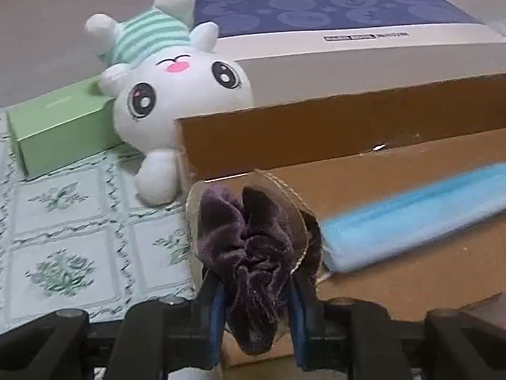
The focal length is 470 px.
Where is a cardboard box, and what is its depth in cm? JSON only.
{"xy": [62, 126], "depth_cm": 39.9}
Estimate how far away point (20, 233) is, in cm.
34.0
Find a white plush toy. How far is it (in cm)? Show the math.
Location: (163, 75)
Endpoints: (112, 113), (240, 67)
Size in pixels = √((240 − 112)² + (113 − 67)²) = 136 px
Physical size ≈ 11.8 cm
Distance = focal length × physical size ÷ size in pixels = 470 × 11.8 ÷ 136 = 40.8 cm
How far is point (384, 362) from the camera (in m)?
0.075
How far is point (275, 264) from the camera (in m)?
0.117
